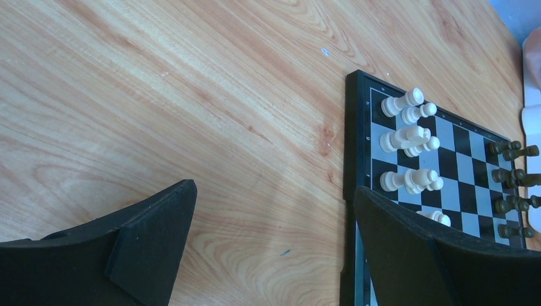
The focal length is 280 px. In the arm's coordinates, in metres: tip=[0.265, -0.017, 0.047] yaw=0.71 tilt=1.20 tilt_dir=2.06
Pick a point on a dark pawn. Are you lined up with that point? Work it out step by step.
Dark pawn: at (496, 146)
Where the gripper would land if lowered vertically: (245, 196)
Offset right in the image: about 0.309 m
Offset up in the image: about 0.080 m
Image right, in the arm's axes = (cos(yaw), sin(yaw)) = (cos(0.71), sin(0.71)) = (0.758, 0.652)
Image up, in the arm's axes = (-sin(yaw), cos(yaw)) = (-0.652, 0.758)
Move = offset right * image right + offset up * image up = 0.309 * (0.758, 0.652) + 0.080 * (-0.652, 0.758) = (0.182, 0.262) m
Goal = tip + move = (0.265, -0.017) + (0.182, 0.262) = (0.447, 0.245) m
Length of the move = sqrt(0.182^2 + 0.262^2) = 0.319 m
Lined up (within 0.02 m)? 0.319 >= 0.02, so no
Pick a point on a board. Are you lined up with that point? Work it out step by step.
Board: at (462, 162)
Where the gripper would land if lowered vertically: (245, 196)
Offset right in the image: about 0.240 m
Offset up in the image: about 0.054 m
Image right, in the arm's axes = (cos(yaw), sin(yaw)) = (cos(0.71), sin(0.71)) = (0.758, 0.652)
Image up, in the arm's axes = (-sin(yaw), cos(yaw)) = (-0.652, 0.758)
Move = offset right * image right + offset up * image up = 0.240 * (0.758, 0.652) + 0.054 * (-0.652, 0.758) = (0.147, 0.197) m
Goal = tip + move = (0.265, -0.017) + (0.147, 0.197) = (0.412, 0.180) m
Length of the move = sqrt(0.147^2 + 0.197^2) = 0.246 m
Lined up (within 0.02 m)? 0.246 >= 0.02, so no
